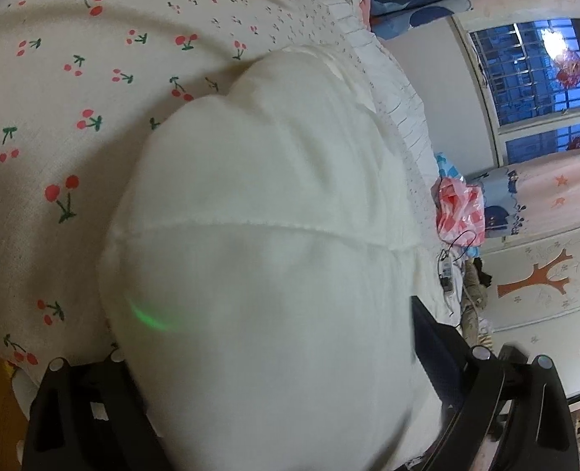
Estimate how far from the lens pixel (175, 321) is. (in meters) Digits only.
0.061

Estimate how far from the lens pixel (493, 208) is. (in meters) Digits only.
1.160

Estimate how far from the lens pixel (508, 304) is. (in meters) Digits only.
1.218

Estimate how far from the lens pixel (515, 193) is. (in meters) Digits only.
1.030

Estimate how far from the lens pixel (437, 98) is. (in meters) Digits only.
0.949

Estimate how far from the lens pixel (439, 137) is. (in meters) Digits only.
1.092

